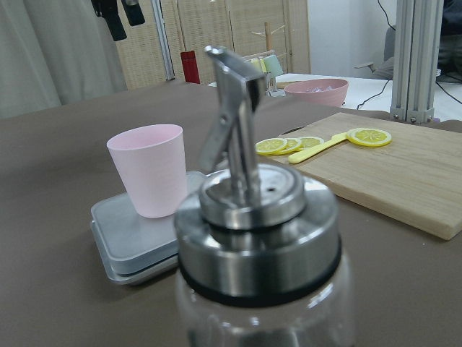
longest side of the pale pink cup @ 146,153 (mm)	103
